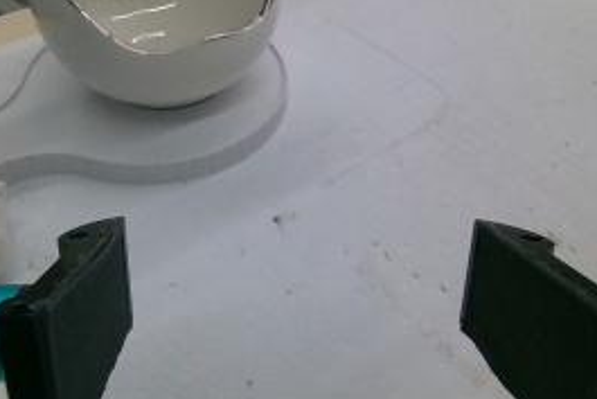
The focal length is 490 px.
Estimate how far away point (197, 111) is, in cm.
29.2
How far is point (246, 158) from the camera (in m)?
0.29
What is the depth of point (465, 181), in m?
0.28
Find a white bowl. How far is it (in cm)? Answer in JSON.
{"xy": [156, 21], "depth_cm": 30.4}
